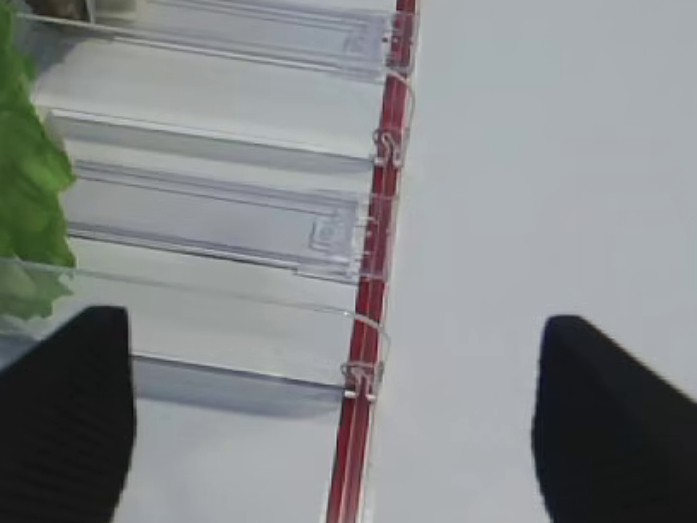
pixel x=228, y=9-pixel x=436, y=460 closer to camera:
pixel x=436, y=460
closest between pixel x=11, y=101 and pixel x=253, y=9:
pixel x=11, y=101
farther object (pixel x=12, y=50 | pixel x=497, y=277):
pixel x=497, y=277
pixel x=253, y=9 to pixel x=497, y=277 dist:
7.1 inches
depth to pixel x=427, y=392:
12.1 inches
